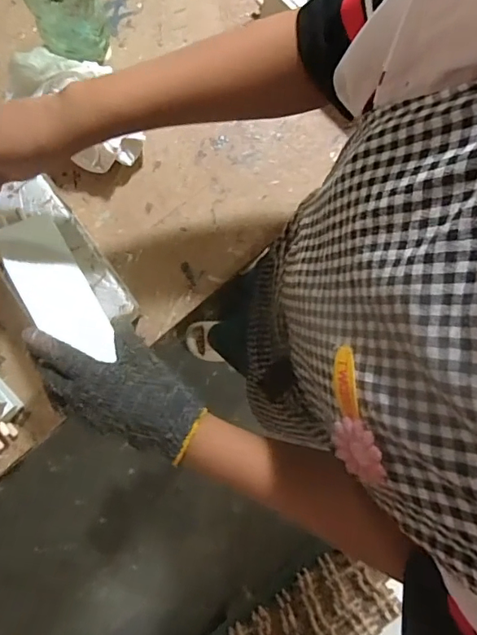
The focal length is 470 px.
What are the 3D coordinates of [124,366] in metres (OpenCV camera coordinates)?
(-0.107, 0.043, 0.438)

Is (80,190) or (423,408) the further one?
(80,190)

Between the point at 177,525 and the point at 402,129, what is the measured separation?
4.387 ft

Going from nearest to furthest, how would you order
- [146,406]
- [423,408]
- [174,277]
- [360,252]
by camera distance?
1. [423,408]
2. [360,252]
3. [146,406]
4. [174,277]

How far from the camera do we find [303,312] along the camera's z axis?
35.7 centimetres

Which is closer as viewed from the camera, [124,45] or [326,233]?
[326,233]

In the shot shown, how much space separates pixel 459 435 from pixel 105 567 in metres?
1.351

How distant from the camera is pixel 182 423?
423 millimetres

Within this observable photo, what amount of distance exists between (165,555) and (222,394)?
470 mm

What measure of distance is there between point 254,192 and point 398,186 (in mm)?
348

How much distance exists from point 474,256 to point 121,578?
1412 millimetres

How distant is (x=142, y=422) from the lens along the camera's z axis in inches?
16.32

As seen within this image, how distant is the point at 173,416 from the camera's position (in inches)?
16.62

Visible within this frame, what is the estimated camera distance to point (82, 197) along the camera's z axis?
56.0 centimetres

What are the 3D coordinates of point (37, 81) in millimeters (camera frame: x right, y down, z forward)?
(-240, -281, 513)

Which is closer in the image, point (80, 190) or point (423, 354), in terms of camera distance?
point (423, 354)

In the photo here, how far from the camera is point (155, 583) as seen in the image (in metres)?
1.372

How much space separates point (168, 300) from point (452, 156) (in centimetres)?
39.0

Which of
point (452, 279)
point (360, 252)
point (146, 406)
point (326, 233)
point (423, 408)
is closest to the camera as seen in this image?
point (452, 279)

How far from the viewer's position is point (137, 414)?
0.415 metres

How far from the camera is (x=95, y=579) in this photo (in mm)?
1339

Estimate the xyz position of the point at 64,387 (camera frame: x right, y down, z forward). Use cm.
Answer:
(-15.8, 6.1, 42.7)

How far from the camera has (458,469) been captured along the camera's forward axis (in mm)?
228
